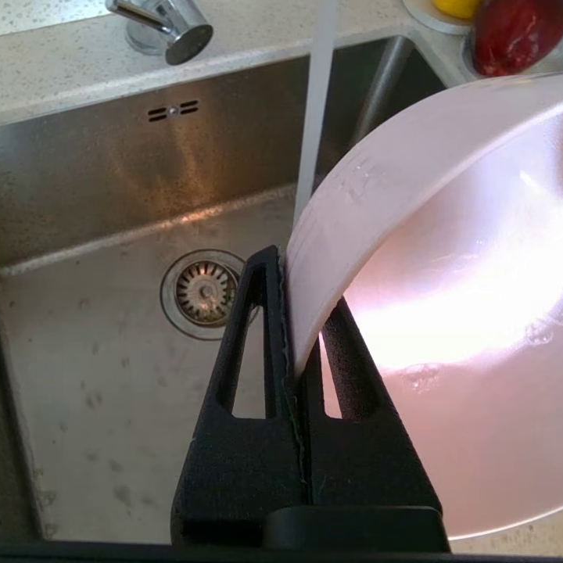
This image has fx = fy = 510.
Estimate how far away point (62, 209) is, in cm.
50.6
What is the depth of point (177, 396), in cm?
54.0
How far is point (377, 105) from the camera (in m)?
0.558
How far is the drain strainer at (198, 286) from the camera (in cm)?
59.9
